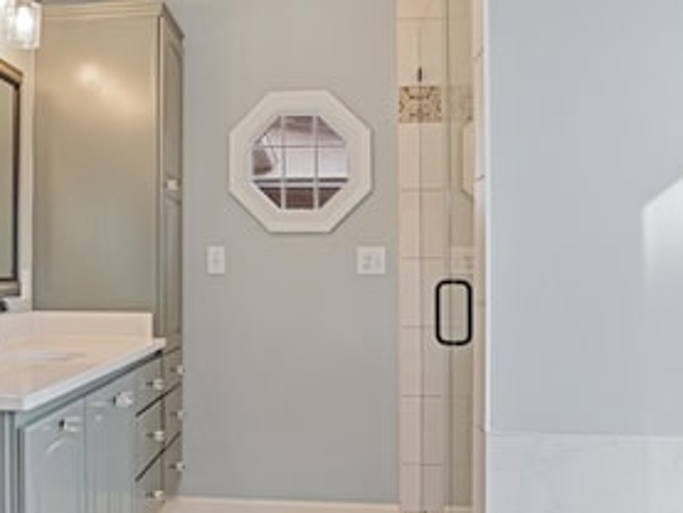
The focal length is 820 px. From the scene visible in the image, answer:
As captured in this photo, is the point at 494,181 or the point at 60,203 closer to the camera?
the point at 494,181

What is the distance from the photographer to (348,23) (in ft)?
11.9

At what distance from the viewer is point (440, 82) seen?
3121 millimetres

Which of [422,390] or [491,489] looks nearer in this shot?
[491,489]

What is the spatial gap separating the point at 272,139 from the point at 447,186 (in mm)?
1000

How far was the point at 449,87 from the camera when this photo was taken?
2753 millimetres

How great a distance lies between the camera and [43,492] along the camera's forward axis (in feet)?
5.67

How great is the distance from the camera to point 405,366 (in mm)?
3517

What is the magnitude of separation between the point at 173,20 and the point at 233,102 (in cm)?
41

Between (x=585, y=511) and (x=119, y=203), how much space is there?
2.06 meters

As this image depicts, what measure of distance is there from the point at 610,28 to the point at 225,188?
6.65 feet

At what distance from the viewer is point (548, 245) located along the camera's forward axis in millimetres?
1776

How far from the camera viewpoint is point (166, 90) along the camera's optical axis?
10.7 ft

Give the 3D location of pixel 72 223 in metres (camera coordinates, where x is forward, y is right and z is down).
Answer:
(3.11, -1.04, -0.13)

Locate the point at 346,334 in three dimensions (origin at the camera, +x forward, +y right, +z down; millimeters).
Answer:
(3538, 12, 335)

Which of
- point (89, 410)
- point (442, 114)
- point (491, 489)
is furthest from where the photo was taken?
point (442, 114)

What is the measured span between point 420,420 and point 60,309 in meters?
1.54

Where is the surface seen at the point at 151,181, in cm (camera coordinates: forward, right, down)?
(312, -73, -29)

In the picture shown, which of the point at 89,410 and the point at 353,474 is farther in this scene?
the point at 353,474

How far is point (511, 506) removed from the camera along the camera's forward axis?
5.69 feet

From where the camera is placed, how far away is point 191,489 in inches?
137

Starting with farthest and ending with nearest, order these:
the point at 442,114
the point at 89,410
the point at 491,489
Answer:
the point at 442,114 > the point at 89,410 > the point at 491,489

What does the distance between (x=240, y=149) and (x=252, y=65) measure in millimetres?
361
